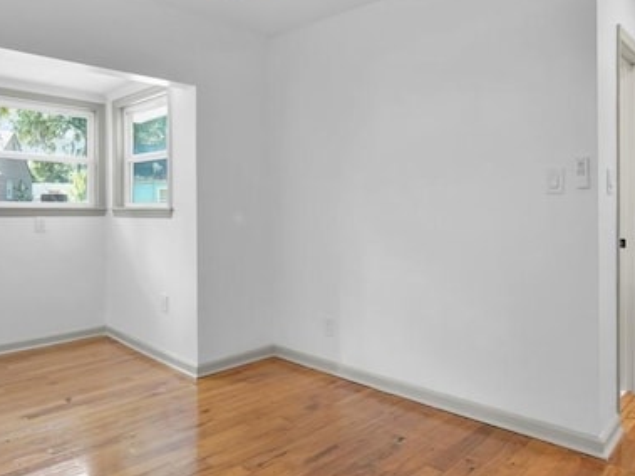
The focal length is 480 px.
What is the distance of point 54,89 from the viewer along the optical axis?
423 cm

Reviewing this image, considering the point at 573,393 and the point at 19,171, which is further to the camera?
the point at 19,171

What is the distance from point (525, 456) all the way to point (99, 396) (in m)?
2.50

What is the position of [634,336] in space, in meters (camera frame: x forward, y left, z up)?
(3.22, -1.99, -0.61)

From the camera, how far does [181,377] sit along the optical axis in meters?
3.47

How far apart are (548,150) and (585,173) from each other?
0.22 m

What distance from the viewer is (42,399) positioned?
9.92ft

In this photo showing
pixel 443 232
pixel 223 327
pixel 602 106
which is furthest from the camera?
pixel 223 327

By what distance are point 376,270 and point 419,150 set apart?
2.75 feet

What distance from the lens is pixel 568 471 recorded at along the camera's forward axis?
2.29 meters

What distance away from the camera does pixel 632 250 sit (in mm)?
3200

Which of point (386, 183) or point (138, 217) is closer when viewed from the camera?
point (386, 183)

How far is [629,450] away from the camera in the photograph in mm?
2505

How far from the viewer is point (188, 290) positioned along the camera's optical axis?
354 centimetres

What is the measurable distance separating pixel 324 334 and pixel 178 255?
1250 mm

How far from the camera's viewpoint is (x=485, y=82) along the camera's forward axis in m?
2.73

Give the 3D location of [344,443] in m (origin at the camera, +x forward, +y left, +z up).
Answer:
(2.54, -0.13, -1.05)

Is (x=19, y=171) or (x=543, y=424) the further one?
(x=19, y=171)

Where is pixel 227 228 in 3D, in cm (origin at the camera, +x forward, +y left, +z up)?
(363, 70, 7)

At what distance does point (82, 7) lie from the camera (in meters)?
2.74

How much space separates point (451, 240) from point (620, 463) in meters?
1.31

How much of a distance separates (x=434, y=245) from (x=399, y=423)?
3.42ft

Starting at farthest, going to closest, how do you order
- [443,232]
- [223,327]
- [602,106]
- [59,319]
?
[59,319], [223,327], [443,232], [602,106]
